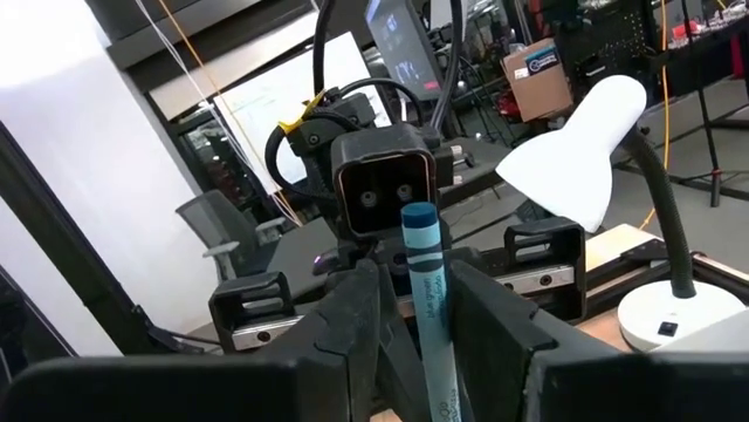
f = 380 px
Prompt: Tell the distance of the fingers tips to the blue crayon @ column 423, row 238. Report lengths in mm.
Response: 24

